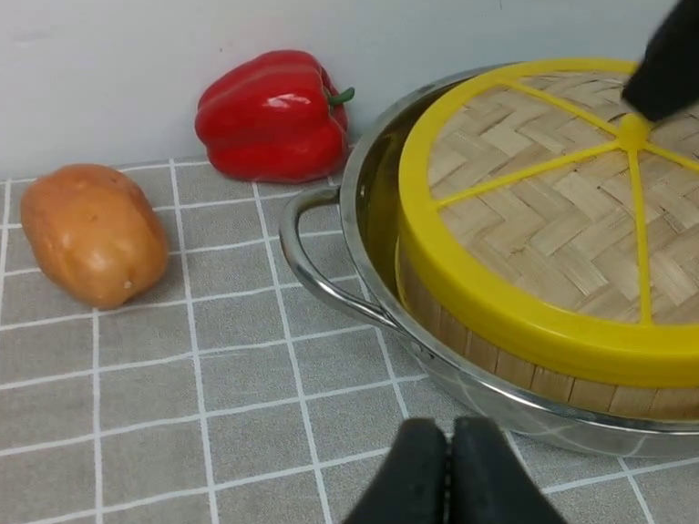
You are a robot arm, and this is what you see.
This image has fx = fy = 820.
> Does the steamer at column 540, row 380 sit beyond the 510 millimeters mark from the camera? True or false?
False
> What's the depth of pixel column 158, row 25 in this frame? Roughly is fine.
485 millimeters
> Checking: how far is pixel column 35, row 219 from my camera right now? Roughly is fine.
429 millimeters
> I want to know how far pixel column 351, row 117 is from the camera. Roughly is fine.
556 millimeters
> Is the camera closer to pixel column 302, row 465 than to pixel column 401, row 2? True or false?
True
